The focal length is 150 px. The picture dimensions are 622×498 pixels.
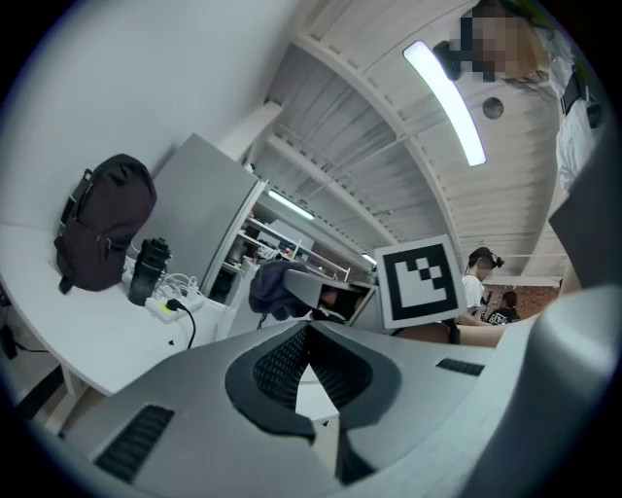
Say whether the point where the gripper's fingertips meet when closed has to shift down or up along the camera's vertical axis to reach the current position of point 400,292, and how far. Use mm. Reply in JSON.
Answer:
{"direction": "up", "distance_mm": 19}

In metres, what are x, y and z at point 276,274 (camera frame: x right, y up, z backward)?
(-0.044, -0.037, -0.191)

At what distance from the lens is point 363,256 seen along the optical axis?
4587 mm

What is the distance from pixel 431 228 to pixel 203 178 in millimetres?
3772

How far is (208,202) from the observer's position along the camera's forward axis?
2.276 ft

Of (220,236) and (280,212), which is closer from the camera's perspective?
(220,236)

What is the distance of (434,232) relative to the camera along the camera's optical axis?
8.898ft

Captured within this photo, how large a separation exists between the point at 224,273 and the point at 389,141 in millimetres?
3455

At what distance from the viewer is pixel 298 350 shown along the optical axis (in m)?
0.088

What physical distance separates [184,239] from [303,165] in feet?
7.382

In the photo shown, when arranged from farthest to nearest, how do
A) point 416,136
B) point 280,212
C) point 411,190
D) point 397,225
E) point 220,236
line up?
point 280,212 → point 397,225 → point 411,190 → point 416,136 → point 220,236

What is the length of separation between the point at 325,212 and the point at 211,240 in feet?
11.541

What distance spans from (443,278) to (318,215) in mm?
4300

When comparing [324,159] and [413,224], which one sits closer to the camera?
[324,159]

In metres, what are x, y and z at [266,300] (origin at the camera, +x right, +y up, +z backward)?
(-0.057, -0.071, -0.184)

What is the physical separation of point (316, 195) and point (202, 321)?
3.344 m

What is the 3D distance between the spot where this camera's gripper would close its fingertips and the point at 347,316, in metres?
0.033

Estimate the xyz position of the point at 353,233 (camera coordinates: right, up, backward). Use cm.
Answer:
(136.1, 40.1, -446.3)

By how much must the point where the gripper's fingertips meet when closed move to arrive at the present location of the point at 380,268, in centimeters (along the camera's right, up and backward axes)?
(5.0, 3.5, -0.2)

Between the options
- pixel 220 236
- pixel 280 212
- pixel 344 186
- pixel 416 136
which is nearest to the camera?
pixel 220 236

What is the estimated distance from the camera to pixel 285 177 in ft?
10.251

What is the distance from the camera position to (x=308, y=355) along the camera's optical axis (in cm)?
9.8

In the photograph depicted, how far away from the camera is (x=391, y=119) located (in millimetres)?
1087

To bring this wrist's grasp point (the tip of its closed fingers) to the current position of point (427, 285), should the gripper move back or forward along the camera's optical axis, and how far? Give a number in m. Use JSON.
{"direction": "back", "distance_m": 0.020}

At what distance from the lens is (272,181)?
11.269 ft

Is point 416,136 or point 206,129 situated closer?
point 206,129

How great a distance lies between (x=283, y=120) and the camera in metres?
1.753
